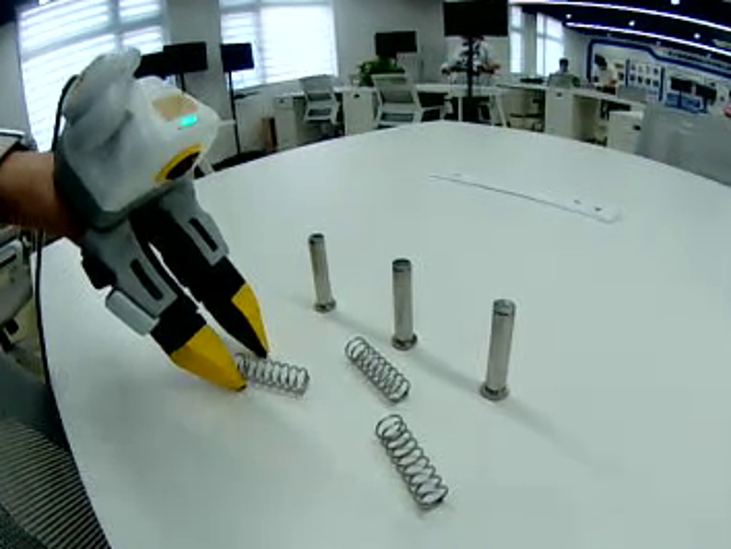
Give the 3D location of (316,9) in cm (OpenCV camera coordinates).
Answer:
(-65.8, -338.9, 474.6)

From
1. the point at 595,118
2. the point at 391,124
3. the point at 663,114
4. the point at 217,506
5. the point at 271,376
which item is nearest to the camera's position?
the point at 217,506

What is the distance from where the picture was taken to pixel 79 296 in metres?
0.428

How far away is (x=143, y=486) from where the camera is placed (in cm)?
19.5

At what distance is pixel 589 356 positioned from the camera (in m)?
0.260

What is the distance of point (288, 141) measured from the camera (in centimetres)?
468.0

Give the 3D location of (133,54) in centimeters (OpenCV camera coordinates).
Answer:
(-11.4, -11.5, 17.5)

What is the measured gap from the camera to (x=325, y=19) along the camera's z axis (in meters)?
4.852

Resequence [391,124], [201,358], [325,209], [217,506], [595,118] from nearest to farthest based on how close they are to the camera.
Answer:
[217,506]
[201,358]
[325,209]
[391,124]
[595,118]

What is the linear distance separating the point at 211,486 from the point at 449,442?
0.126 meters

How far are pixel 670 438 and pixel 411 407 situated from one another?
15.3cm

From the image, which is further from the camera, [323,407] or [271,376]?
[271,376]

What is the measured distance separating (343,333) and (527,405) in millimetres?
137

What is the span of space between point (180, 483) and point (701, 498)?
27.5 centimetres

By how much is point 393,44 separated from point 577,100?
2.383 meters

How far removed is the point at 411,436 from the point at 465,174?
56.3 cm

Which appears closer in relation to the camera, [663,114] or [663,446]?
[663,446]

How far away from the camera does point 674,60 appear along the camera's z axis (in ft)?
16.656

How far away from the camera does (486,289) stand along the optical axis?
34.7 cm

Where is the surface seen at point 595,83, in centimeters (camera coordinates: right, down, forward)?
(339.0, -316.2, 564.2)

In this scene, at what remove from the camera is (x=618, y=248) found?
0.413 metres

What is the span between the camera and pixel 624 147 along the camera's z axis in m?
2.280
